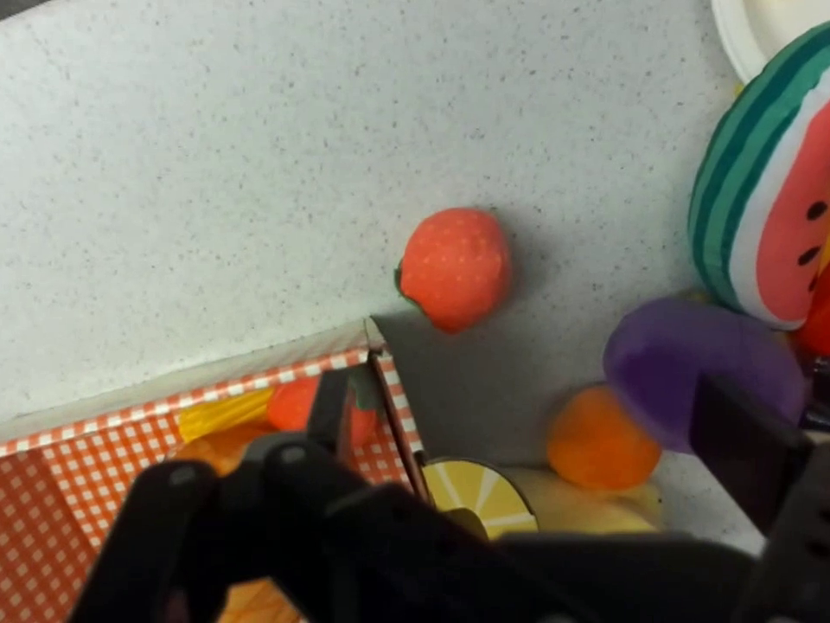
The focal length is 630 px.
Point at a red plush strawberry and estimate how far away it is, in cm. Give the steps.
Pixel: (454, 266)
Endpoints: (419, 306), (498, 223)
Size in the image = sqrt((498 - 419)^2 + (306 - 223)^2) = 115 px
Physical size: about 5.2 cm
Distance from the camera = focal length * physical size / size in the image = 630 * 5.2 / 115 = 28.5 cm
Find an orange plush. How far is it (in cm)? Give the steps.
Pixel: (603, 452)
Endpoints: (563, 408), (631, 487)
Size in the image = sqrt((631 - 563)^2 + (487 - 408)^2) = 104 px
Physical size: about 5.1 cm
Distance from the camera = focal length * physical size / size in the image = 630 * 5.1 / 104 = 30.9 cm
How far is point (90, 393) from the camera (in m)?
0.371
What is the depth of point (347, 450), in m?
0.141
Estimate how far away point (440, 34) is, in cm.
28.8
